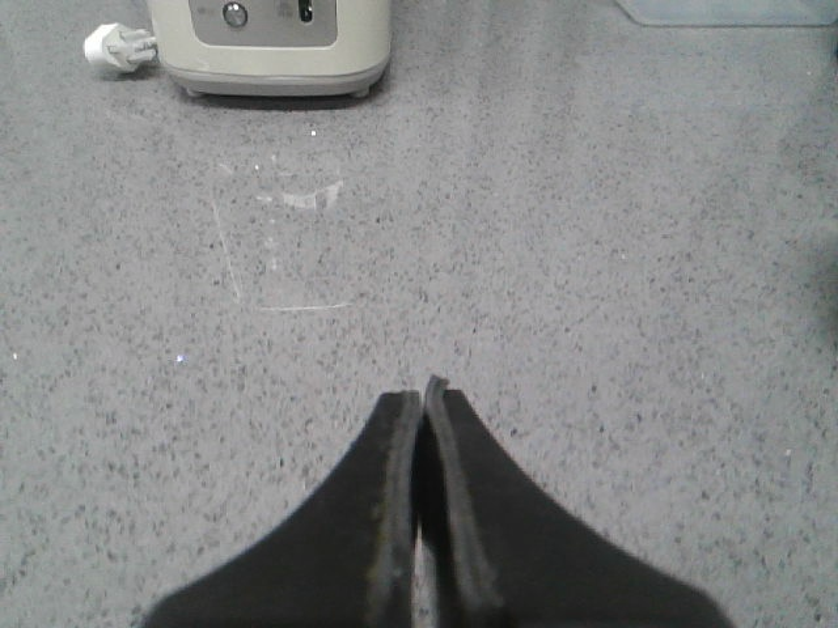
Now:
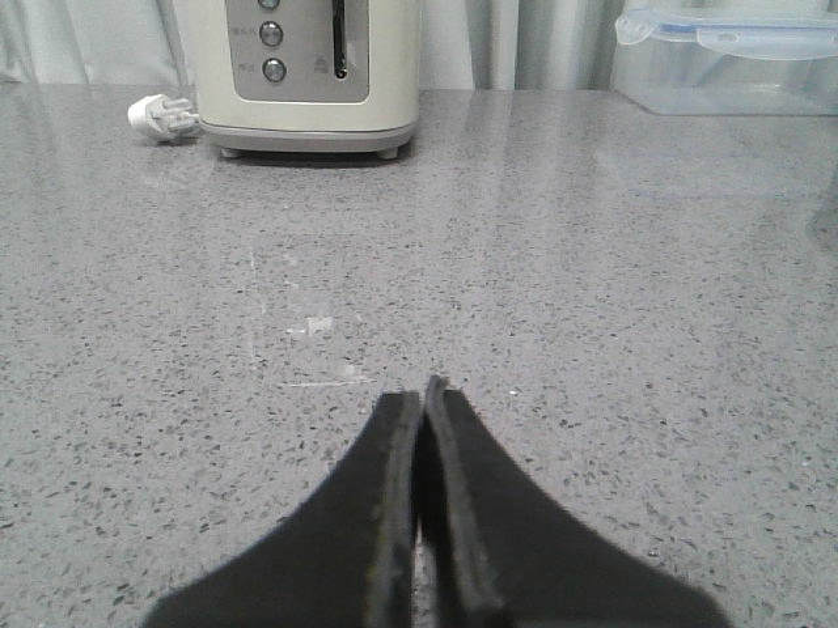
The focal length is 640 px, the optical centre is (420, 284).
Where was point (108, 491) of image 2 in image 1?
[113, 515]
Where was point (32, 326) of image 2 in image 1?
[20, 330]
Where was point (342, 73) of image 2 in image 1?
[307, 15]
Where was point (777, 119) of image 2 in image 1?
[763, 32]
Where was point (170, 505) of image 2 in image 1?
[169, 530]
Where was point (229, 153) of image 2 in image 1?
[194, 93]
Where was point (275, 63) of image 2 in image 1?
[236, 8]
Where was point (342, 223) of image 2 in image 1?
[313, 189]
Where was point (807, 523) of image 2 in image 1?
[709, 535]
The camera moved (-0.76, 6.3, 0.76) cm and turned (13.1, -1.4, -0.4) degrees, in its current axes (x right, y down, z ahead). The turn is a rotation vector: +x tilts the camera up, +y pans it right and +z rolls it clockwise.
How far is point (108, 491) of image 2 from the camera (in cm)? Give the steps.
Same point in image 1: (113, 515)
Lens distortion: small
With the camera's turn undone = (113, 515) rotated by (-13.1, 1.4, 0.4) degrees = (95, 692)
Shift in y = 692 - 491 = 201 px
Pixels from centre = 692 - 284 = 408 px
Depth = (focal length * move down - pixels from centre * move ahead) / shift = (640 * 6.3 - 408 * 0.76) / 201 = (4032 - 310.08) / 201 = 3721.92 / 201 = 18.5 cm
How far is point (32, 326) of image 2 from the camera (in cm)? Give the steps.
Same point in image 1: (20, 330)
Lens distortion: small
With the camera's turn undone = (20, 330) rotated by (-13.1, 1.4, 0.4) degrees = (24, 477)
Shift in y = 477 - 326 = 151 px
Pixels from centre = 477 - 284 = 193 px
Depth = (focal length * move down - pixels from centre * move ahead) / shift = (640 * 6.3 - 193 * 0.76) / 151 = (4032 - 146.68) / 151 = 3885.32 / 151 = 25.7 cm
